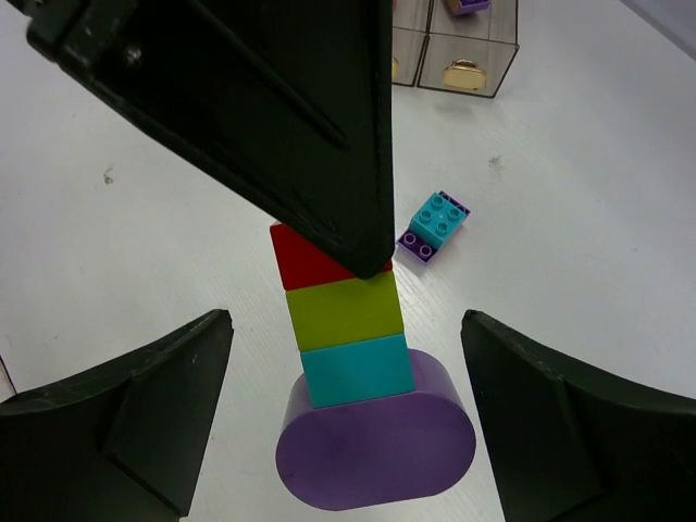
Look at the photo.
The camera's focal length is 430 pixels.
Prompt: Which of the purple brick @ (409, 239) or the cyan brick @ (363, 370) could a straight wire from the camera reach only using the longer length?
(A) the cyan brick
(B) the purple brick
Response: B

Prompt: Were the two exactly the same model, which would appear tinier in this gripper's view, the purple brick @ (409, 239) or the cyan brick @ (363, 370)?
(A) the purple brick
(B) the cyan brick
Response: A

